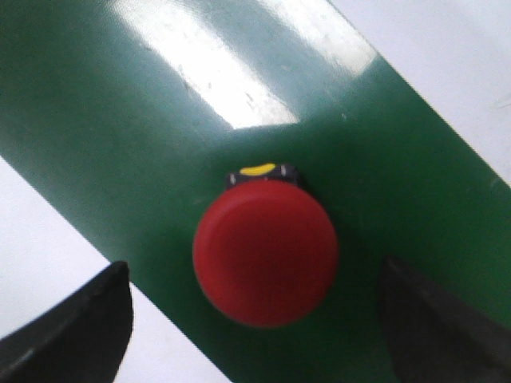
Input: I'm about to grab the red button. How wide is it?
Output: 4.3 cm
